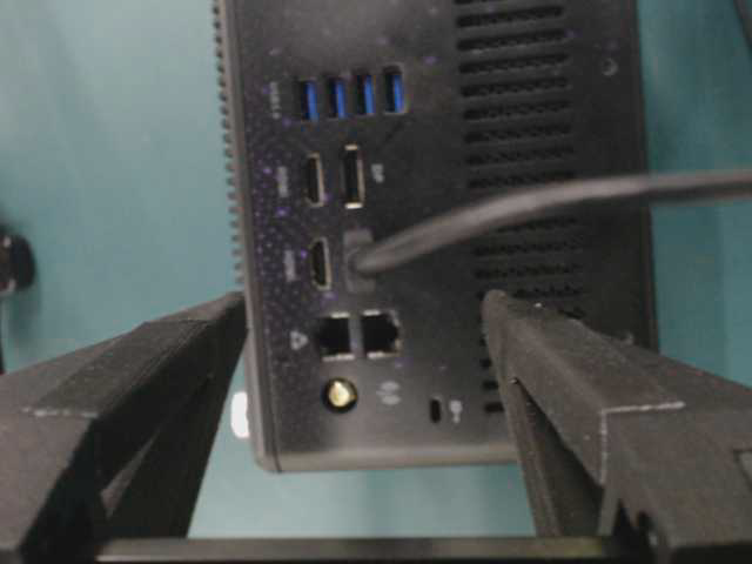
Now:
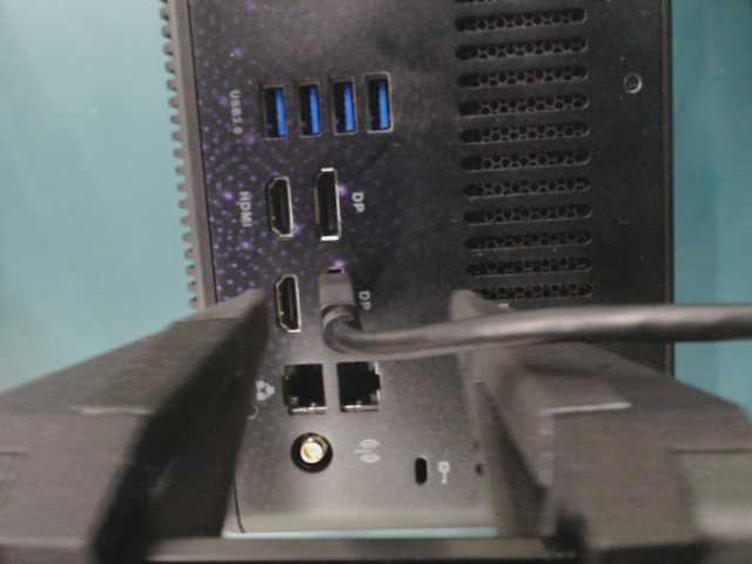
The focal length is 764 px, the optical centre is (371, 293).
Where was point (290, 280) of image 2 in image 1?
[320, 243]
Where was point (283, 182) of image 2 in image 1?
[314, 159]
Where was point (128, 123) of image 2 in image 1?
[176, 147]
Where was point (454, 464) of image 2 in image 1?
[465, 404]
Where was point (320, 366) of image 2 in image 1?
[346, 318]
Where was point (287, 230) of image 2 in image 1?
[317, 200]
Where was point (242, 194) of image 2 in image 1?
[279, 169]
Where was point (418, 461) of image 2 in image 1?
[433, 402]
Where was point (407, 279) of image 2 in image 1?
hidden
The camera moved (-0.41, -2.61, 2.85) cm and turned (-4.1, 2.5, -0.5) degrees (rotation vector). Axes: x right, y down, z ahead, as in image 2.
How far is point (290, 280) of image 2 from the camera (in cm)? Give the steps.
Match in image 1: (320, 243)
Lens distortion: small
Without the rotation = (320, 243) rotated by (4.1, -2.5, 0.5) degrees = (287, 187)
Disparity in y = 187 - 280 = -93 px
Pixels from centre = 187 - 293 = -106 px
Depth = (focal length * move down - pixels from centre * move ahead) / disparity = (764 * (-2.61) - (-106) * 2.85) / (-93) = (-1994.04 - (-302.1)) / (-93) = -1691.94 / (-93) = 18.2 cm
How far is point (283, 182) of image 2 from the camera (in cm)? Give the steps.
Match in image 1: (314, 159)
Lens distortion: small
Without the rotation = (314, 159) rotated by (4.1, -2.5, 0.5) degrees = (281, 100)
Disparity in y = 100 - 182 = -82 px
Pixels from centre = 100 - 293 = -193 px
Depth = (focal length * move down - pixels from centre * move ahead) / disparity = (764 * (-2.61) - (-193) * 2.85) / (-82) = (-1994.04 - (-550.05)) / (-82) = -1443.99 / (-82) = 17.6 cm
